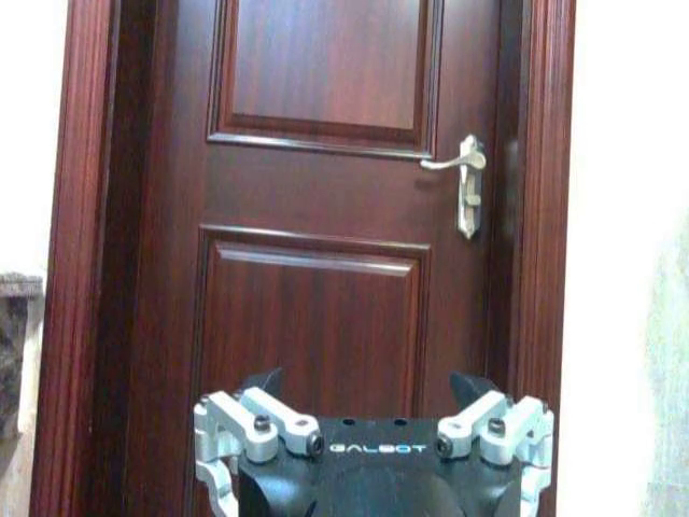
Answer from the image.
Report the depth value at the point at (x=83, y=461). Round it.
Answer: 55 cm
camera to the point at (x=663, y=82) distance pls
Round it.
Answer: 56 cm
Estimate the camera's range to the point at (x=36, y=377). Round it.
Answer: 54 cm
